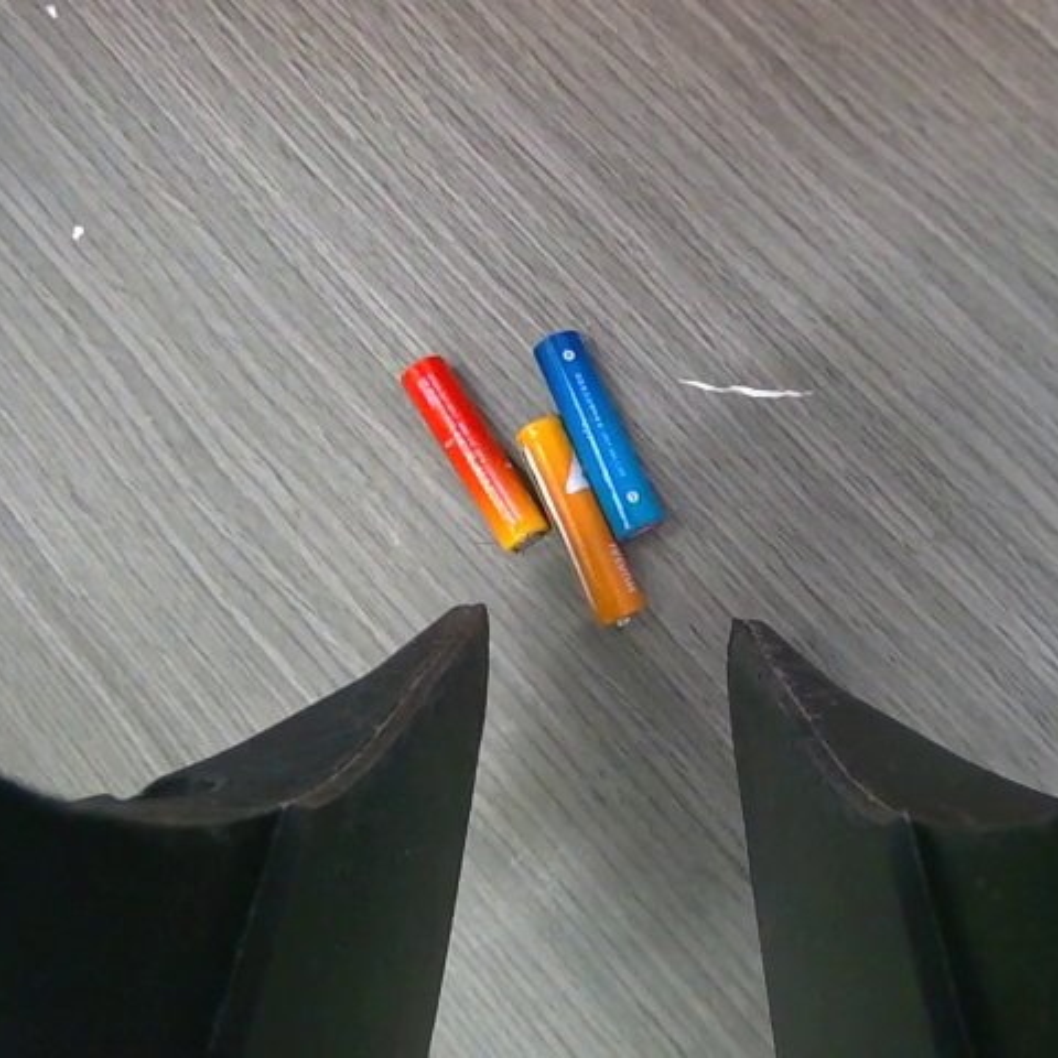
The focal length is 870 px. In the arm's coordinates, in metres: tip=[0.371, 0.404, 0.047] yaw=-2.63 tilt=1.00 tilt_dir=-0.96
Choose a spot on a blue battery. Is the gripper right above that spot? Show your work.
Blue battery: pixel (589, 417)
Where the gripper would land: (619, 632)
Gap right in the picture ≈ -0.005 m
Gap up in the picture ≈ 0.042 m
Picture right, in the arm's axes = (cos(yaw), sin(yaw)) = (cos(-2.63), sin(-2.63)) = (-0.872, -0.490)
Picture up, in the arm's axes = (-sin(yaw), cos(yaw)) = (0.490, -0.872)
Move = gap right · picture right + gap up · picture up = -0.005 · (-0.872, -0.490) + 0.042 · (0.490, -0.872) = (0.025, -0.034) m
Target = tip + move = (0.371, 0.404) + (0.025, -0.034) = (0.396, 0.370) m
Length of the move = √(0.025² + (-0.034)²) = 0.042 m
Lined up (within 0.02 m)? 0.042 ≥ 0.02, so no
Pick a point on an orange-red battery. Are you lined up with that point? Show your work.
Orange-red battery: pixel (481, 463)
Where the gripper would land: (619, 632)
Gap right in the picture ≈ -0.026 m
Gap up in the picture ≈ 0.033 m
Picture right, in the arm's axes = (cos(yaw), sin(yaw)) = (cos(-2.63), sin(-2.63)) = (-0.872, -0.490)
Picture up, in the arm's axes = (-sin(yaw), cos(yaw)) = (0.490, -0.872)
Move = gap right · picture right + gap up · picture up = -0.026 · (-0.872, -0.490) + 0.033 · (0.490, -0.872) = (0.039, -0.016) m
Target = tip + move = (0.371, 0.404) + (0.039, -0.016) = (0.410, 0.388) m
Length of the move = √(0.039² + (-0.016)²) = 0.042 m
Lined up (within 0.02 m)? 0.042 ≥ 0.02, so no
